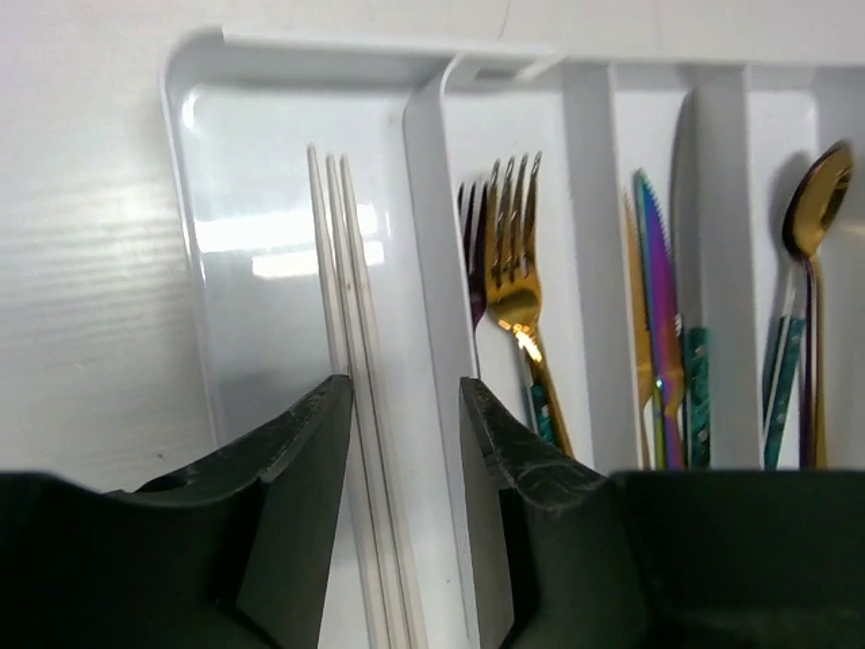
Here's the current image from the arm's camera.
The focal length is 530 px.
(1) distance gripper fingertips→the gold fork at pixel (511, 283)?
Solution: 0.097 m
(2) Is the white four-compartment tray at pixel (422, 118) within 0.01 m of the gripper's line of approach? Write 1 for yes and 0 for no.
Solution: 0
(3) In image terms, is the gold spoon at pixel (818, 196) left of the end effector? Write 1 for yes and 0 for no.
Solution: 0
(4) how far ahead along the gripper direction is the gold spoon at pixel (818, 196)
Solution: 0.153 m
